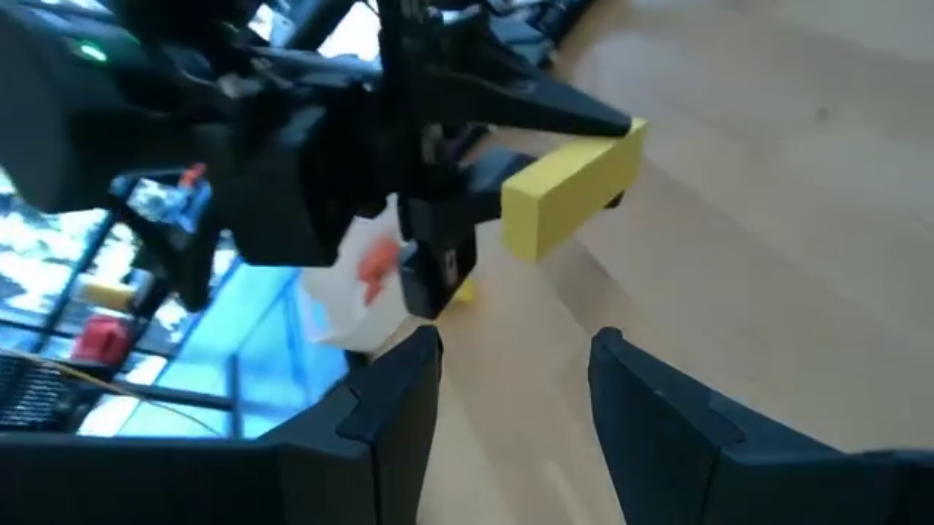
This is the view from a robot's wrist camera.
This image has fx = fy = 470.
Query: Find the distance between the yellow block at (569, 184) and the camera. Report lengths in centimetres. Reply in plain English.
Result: The distance between the lens and the yellow block at (569, 184) is 15.4 centimetres.
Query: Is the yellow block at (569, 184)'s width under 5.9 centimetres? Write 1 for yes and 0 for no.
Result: 1
